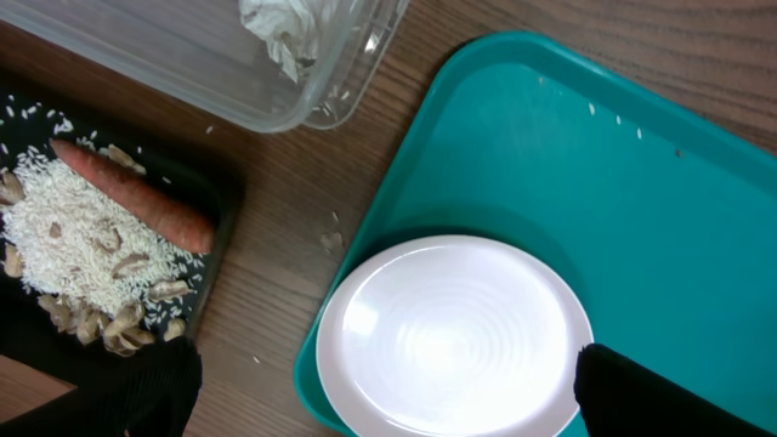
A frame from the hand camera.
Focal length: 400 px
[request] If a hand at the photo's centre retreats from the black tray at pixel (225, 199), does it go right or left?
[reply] right
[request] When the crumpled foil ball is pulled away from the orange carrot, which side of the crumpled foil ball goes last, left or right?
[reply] left
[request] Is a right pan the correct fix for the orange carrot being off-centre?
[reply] no
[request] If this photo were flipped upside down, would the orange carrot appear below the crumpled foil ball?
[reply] no
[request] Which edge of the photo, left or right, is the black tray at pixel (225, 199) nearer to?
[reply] left
